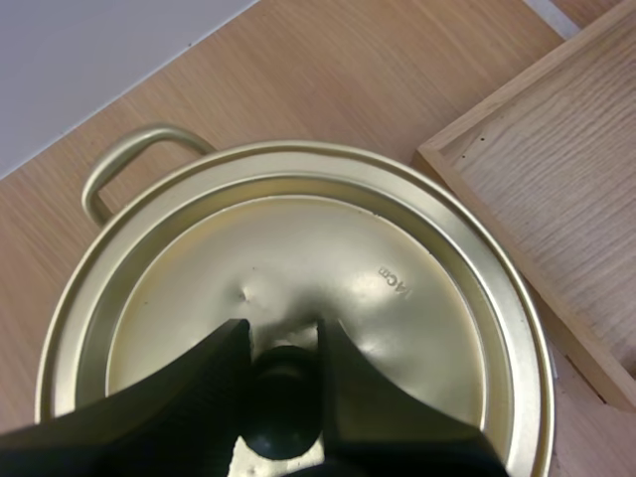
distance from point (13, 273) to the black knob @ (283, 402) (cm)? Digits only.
21.2
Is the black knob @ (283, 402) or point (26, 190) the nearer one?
black knob @ (283, 402)
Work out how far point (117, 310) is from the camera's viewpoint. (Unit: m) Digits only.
0.141
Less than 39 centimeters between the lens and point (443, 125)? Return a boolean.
True
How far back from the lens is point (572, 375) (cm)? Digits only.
19.8
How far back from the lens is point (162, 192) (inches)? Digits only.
5.4
